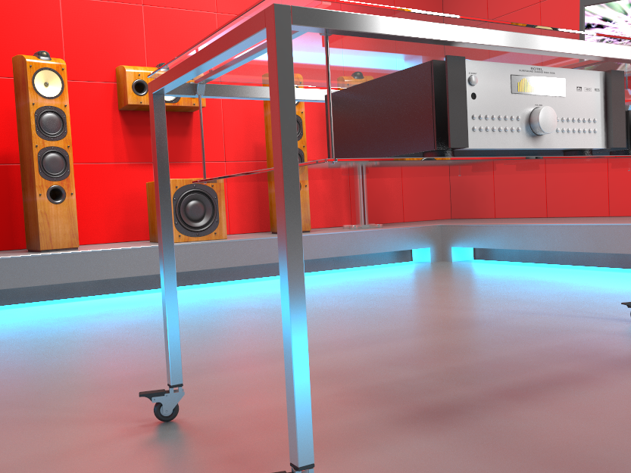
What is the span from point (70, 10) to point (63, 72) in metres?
0.73

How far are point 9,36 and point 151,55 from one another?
0.83 meters

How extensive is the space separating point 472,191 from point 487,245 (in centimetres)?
130

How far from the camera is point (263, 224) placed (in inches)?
187

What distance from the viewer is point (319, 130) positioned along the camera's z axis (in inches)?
195

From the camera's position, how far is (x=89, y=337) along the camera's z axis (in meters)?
2.35

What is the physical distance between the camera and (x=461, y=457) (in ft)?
3.54

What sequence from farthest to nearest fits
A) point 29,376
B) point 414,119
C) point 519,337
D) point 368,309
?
point 368,309 > point 519,337 > point 29,376 > point 414,119

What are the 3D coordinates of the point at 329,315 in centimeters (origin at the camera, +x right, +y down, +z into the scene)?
(5, 30, 253)

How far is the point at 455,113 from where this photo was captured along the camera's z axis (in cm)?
104

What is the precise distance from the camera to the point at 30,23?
3960 mm

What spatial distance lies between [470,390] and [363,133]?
619 millimetres

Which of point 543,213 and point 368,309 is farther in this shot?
point 543,213

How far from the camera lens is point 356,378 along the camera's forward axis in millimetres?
1608

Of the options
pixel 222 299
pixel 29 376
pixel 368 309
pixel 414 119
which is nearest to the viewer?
pixel 414 119

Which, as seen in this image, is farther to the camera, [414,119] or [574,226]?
[574,226]

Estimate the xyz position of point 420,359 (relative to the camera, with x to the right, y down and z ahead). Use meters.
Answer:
(0.28, 0.32, 1.77)

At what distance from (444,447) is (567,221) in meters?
3.15

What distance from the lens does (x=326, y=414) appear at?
1.34 m

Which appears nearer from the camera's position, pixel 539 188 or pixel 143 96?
pixel 143 96

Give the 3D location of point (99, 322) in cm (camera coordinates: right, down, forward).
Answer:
(-85, 34, 266)

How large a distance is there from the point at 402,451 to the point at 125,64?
3.69 metres

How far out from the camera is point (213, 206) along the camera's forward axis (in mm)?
3897
